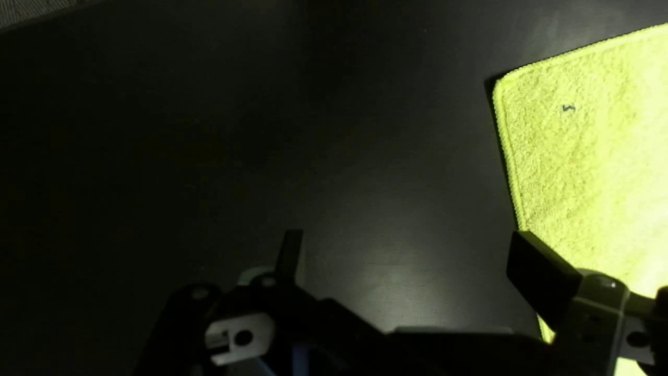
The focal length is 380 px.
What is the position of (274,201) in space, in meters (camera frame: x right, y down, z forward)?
(-0.044, 0.008, 0.276)

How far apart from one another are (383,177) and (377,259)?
2.59 inches

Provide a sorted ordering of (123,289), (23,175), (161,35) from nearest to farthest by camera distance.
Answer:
(161,35)
(23,175)
(123,289)

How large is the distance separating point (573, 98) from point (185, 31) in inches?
10.08

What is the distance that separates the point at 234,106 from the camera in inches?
9.97

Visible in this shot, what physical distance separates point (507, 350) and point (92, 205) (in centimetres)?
28.5

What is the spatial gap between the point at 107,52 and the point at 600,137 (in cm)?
33.1

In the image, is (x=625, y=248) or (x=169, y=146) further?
(x=625, y=248)

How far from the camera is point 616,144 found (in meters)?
0.265

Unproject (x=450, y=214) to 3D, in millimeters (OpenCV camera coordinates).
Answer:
(85, 18, 282)

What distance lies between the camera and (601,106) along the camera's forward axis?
258mm

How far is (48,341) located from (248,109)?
25.5 centimetres

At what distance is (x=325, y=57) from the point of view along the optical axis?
24.4 centimetres

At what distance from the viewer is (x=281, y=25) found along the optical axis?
23.8 centimetres

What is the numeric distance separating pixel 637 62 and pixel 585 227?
117 mm

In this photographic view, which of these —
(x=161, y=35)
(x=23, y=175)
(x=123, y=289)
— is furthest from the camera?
(x=123, y=289)

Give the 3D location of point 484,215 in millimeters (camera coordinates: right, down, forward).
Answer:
(109, 19, 283)

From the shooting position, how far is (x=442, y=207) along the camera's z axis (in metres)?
0.280

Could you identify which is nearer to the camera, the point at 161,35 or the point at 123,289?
the point at 161,35

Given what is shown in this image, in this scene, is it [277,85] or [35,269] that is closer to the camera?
[277,85]

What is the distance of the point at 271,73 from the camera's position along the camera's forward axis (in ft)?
0.810

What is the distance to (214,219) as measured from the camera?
0.279 m

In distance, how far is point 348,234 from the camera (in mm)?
285
